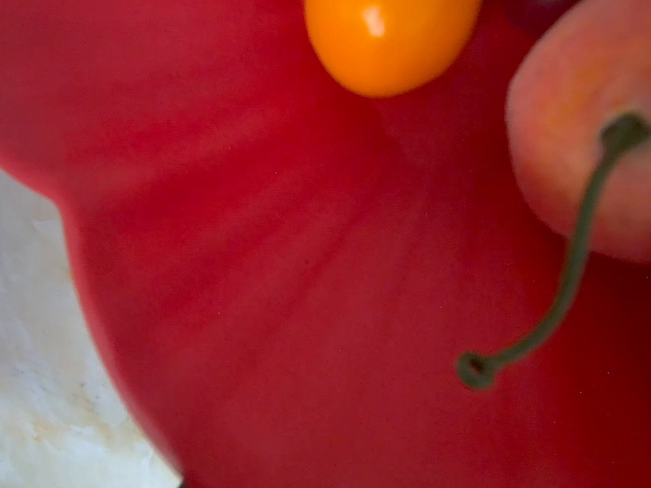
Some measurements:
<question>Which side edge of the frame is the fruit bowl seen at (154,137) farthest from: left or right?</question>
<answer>right</answer>
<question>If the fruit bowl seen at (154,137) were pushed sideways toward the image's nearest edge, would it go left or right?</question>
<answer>left</answer>
